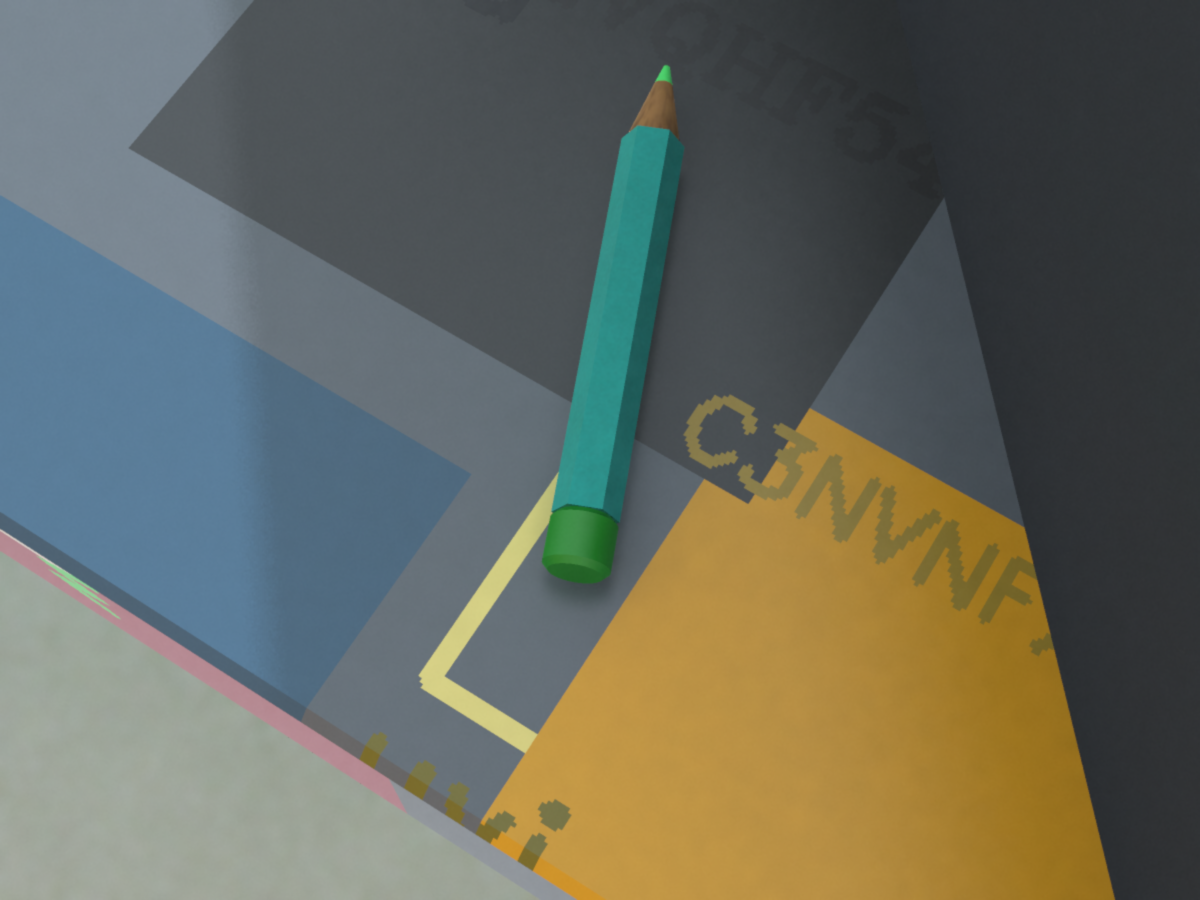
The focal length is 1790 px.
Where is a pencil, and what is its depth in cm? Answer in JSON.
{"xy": [616, 345], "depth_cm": 27.6}
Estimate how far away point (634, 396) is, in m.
0.276
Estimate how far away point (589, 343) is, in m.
0.279
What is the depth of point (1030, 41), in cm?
24.2
